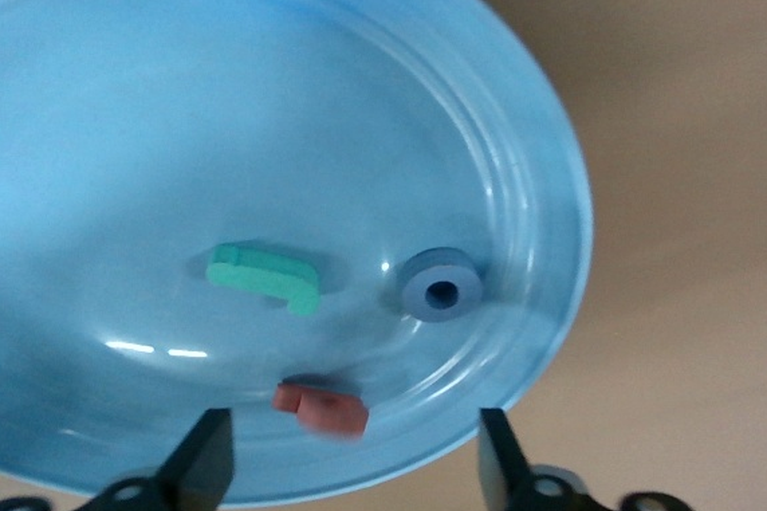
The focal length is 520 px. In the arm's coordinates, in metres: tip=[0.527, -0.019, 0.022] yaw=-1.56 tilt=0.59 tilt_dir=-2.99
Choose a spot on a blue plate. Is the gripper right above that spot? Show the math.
Blue plate: at (189, 78)
Going straight down, the gripper lands at: (354, 397)
Gap right in the image ≈ -0.030 m
Gap up in the image ≈ 0.106 m
Image right, in the arm's axes = (cos(yaw), sin(yaw)) = (cos(-1.56), sin(-1.56)) = (0.011, -1.000)
Image up, in the arm's axes = (-sin(yaw), cos(yaw)) = (1.000, 0.011)
Move = gap right × image right + gap up × image up = -0.030 × (0.011, -1.000) + 0.106 × (1.000, 0.011) = (0.106, 0.031) m
Goal = tip + move = (0.527, -0.019) + (0.106, 0.031) = (0.633, 0.012) m
Distance to move = √(0.106² + 0.031²) = 0.110 m
Lined up (within 0.02 m)? 0.110 ≥ 0.02, so no
